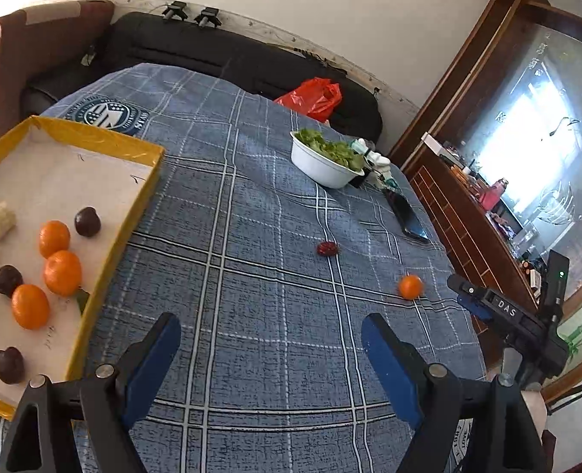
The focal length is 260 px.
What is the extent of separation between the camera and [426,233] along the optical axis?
0.55 metres

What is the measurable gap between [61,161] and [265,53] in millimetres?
1425

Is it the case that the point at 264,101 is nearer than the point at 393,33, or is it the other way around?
the point at 264,101

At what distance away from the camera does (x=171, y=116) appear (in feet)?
1.38

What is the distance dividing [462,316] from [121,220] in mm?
543

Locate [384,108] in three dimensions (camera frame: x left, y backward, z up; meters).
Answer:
(-0.692, -1.670, 0.923)

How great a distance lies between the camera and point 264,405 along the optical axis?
0.18 metres

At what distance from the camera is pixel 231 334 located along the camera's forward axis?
218mm

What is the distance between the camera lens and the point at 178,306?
0.21 meters

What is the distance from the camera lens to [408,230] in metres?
0.51

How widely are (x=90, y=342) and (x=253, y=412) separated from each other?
0.14 meters

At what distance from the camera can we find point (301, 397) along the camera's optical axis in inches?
8.01

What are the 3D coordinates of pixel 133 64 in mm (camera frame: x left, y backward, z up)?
(866, -1058, 987)

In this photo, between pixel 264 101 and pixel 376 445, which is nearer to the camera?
pixel 376 445

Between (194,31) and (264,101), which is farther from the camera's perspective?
(194,31)

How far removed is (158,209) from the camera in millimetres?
271

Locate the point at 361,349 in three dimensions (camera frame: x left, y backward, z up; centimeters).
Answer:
(-8.2, -27.3, -12.7)

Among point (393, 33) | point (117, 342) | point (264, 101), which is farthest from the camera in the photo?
point (393, 33)

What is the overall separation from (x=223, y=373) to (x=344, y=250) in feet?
0.82

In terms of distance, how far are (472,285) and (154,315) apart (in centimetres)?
31.7

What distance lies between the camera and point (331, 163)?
40.2 centimetres

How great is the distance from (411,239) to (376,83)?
5.121ft

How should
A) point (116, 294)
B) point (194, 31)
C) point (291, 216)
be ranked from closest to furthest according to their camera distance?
point (116, 294), point (291, 216), point (194, 31)
